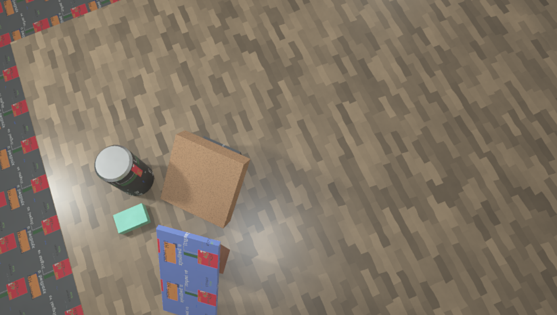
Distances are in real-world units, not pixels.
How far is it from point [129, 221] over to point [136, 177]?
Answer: ~9.8 centimeters
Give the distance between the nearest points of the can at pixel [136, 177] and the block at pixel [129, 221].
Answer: ~2.0 centimeters
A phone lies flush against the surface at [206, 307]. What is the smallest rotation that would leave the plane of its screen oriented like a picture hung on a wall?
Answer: ~36°
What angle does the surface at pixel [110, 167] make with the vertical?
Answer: ~90°
